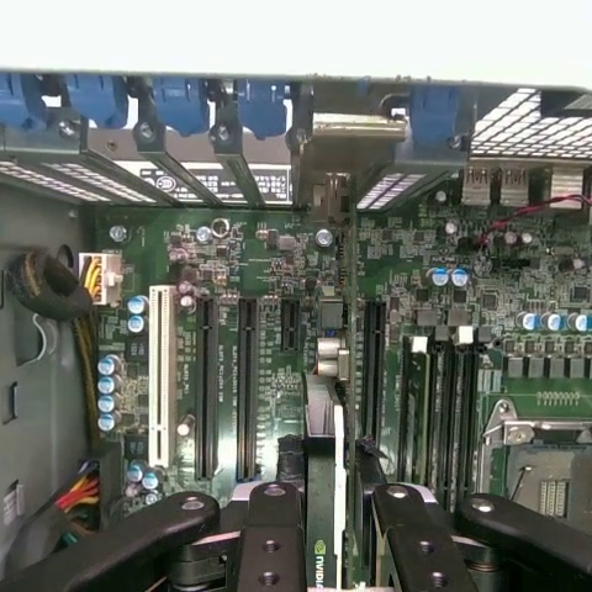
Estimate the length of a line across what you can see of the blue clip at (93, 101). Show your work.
Actual size ≈ 1.3 cm
Opposite edges: (70, 101), (127, 101)
Size in the image = 127 - 70 = 57 px
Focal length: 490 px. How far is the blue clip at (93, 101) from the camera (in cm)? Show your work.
Depth = focal length × actual size / size in the image = 490 × 1.3 / 57 = 11.2 cm
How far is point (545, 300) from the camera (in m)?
0.240
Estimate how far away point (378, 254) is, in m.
0.238
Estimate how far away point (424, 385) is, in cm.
24.0
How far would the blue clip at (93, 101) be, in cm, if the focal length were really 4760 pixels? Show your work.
Depth = focal length × actual size / size in the image = 4760 × 1.3 / 57 = 108.6 cm
